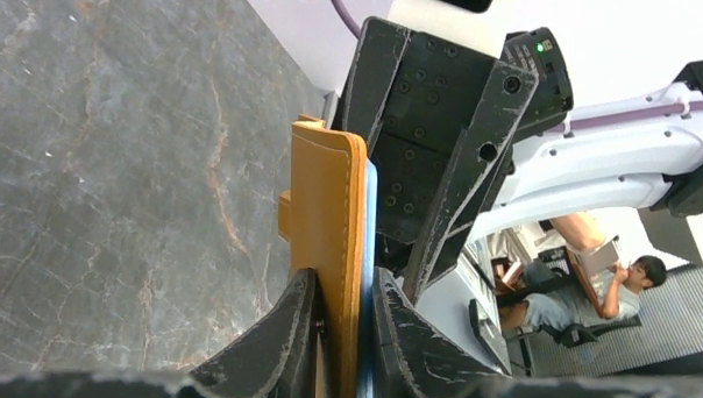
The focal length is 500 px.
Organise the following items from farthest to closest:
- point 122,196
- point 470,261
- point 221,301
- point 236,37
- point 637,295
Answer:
point 637,295 → point 470,261 → point 236,37 → point 221,301 → point 122,196

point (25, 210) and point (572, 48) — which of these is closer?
point (25, 210)

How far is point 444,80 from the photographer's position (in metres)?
0.233

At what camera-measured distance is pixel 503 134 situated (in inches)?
8.74

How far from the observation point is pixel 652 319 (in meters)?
4.091

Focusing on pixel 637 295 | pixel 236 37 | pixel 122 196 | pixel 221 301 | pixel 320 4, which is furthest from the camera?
pixel 637 295

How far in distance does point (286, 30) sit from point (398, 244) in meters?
0.516

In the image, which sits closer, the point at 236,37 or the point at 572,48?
the point at 236,37

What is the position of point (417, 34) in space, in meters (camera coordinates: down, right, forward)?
(-0.076, 0.030, 0.234)

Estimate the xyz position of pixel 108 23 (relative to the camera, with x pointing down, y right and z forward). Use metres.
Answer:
(-0.138, -0.191, 0.398)

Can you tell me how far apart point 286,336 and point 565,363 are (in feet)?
14.947

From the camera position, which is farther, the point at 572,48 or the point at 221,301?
the point at 572,48

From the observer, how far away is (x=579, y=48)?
2.249ft

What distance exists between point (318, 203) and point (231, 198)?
1.089 feet

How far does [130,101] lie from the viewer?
38.4 cm

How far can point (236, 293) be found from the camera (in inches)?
15.60

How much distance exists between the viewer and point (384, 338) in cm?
9.2

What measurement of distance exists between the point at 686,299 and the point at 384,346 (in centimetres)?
492.9

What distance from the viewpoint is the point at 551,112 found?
0.314 m

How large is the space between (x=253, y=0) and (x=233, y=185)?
12.67 inches

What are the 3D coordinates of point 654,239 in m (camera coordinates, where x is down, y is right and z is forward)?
(0.092, 0.692, 1.138)

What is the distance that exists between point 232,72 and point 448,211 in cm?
38.5

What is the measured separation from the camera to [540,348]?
13.818ft
